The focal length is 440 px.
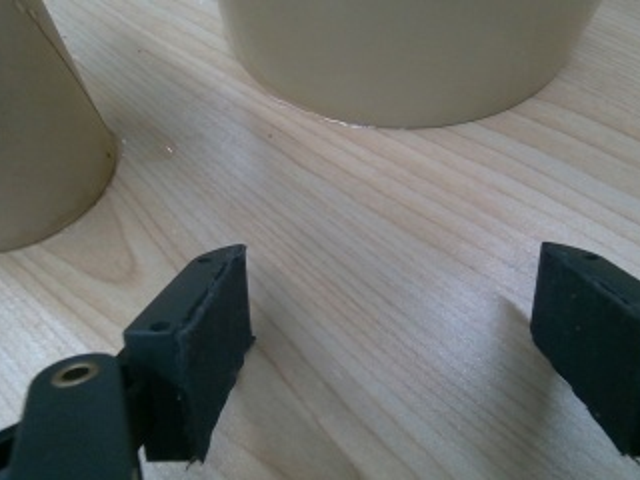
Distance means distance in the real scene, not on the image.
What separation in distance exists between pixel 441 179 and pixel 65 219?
0.106 m

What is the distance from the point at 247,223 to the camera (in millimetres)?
123

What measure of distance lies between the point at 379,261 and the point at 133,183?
0.076 metres

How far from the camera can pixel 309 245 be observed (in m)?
0.118

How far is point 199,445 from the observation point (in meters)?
0.067

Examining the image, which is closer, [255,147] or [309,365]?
[309,365]

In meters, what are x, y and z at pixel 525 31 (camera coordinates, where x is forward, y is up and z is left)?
(0.113, 0.056, -0.055)

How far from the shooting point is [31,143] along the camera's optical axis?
0.106 m

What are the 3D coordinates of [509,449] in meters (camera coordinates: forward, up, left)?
(0.089, -0.045, -0.040)

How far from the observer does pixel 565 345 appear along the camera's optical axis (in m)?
0.076

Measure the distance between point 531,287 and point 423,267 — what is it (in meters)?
0.028

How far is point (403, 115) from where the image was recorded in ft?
0.433

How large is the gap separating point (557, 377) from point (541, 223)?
1.67 inches

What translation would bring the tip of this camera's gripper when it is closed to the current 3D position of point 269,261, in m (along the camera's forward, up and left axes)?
(0.005, 0.003, 0.031)

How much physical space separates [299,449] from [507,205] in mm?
84

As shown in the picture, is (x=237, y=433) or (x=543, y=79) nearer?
(x=237, y=433)

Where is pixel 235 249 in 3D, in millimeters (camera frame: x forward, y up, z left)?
(91, -2, 17)

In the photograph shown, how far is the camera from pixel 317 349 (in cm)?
10.3

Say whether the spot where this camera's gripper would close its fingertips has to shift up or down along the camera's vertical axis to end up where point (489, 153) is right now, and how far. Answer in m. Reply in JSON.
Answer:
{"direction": "up", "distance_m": 0.035}

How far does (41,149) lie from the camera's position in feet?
0.357

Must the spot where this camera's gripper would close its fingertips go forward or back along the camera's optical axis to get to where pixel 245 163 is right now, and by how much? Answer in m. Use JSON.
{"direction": "forward", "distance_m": 0.022}

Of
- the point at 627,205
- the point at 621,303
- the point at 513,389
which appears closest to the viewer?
the point at 621,303

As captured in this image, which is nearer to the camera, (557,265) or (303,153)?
(557,265)

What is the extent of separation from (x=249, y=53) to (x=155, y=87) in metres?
0.035

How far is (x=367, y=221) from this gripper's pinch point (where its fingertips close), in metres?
0.017

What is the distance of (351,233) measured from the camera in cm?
11.9

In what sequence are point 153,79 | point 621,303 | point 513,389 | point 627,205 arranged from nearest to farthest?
point 621,303 < point 513,389 < point 627,205 < point 153,79
